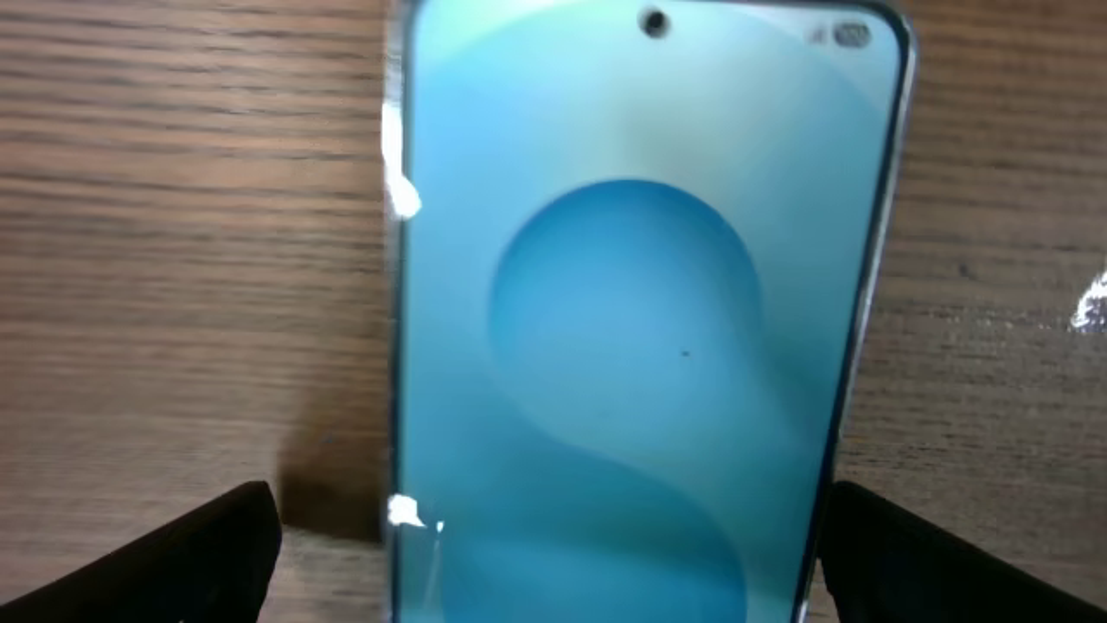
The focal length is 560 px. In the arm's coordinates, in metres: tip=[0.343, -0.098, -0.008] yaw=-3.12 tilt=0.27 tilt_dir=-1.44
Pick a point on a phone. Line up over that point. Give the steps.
Phone: pixel (651, 141)
Going straight down, the gripper lands at: (550, 511)
Error right in the image ~ 0.014 m
Error up in the image ~ 0.061 m
Image right, in the arm's axes = (cos(yaw), sin(yaw)) = (cos(-3.12), sin(-3.12)) = (-1.000, -0.022)
Image up, in the arm's axes = (-sin(yaw), cos(yaw)) = (0.022, -1.000)
Move = error right * image right + error up * image up = 0.014 * (-1.000, -0.022) + 0.061 * (0.022, -1.000) = (-0.013, -0.061) m
New position = tip + move = (0.343, -0.098) + (-0.013, -0.061) = (0.330, -0.159) m
Length of the move = sqrt((-0.013)**2 + (-0.061)**2) = 0.062 m
Lined up already (within 0.02 m)? 0.062 >= 0.02, so no
